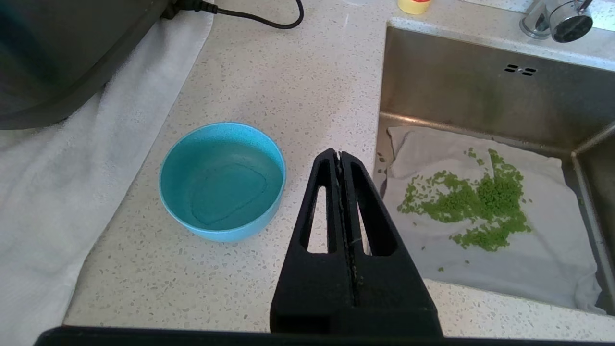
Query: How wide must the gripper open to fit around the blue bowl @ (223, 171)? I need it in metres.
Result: About 0.112 metres.
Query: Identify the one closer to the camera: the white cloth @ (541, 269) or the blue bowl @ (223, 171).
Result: The blue bowl.
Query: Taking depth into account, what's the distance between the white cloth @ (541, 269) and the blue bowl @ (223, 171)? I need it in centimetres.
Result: About 57.2 centimetres.
